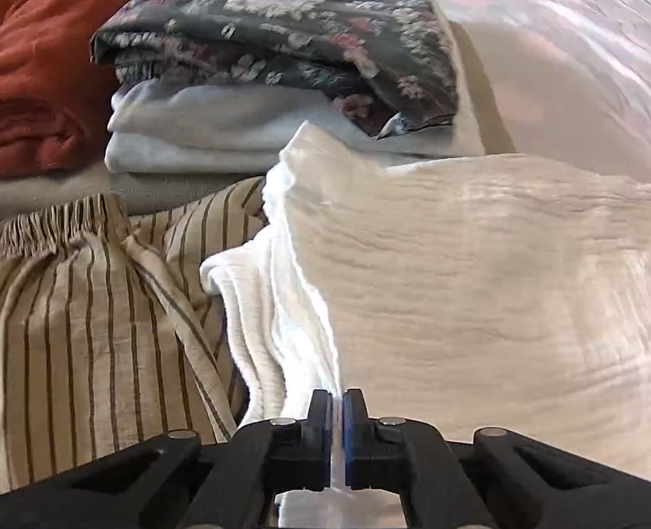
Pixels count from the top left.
Quick one: depth of the cream crinkled garment located at <524, 280>, in cm?
Answer:
23.4
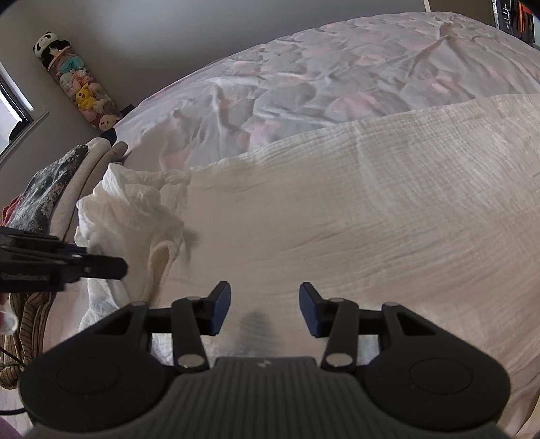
Quick one: depth of the spot at <65, 271>, in cm?
Answer:
12.6
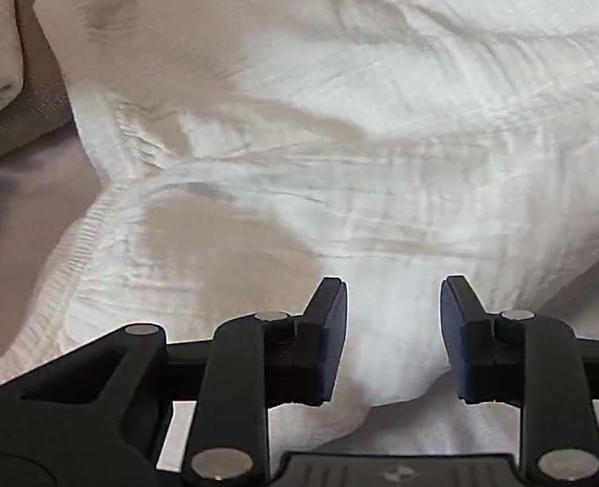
Quick one: depth of the white crinkled-gauze garment located at <394, 66>, in cm?
Answer:
29.6
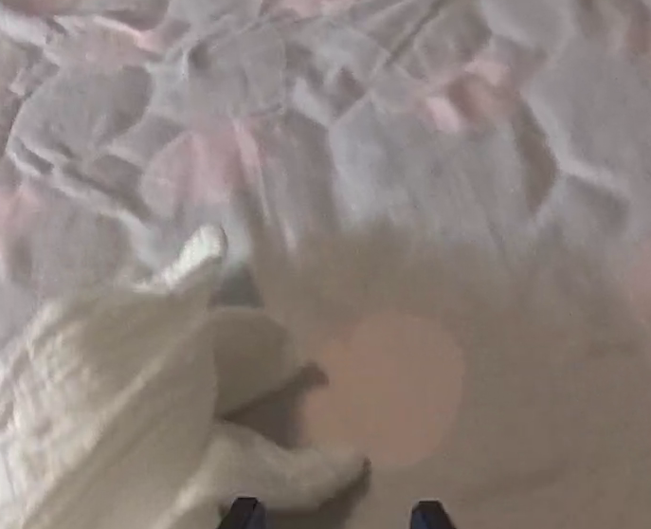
Quick one: depth of the bed located at <447, 42>, in cm?
Answer:
43.4
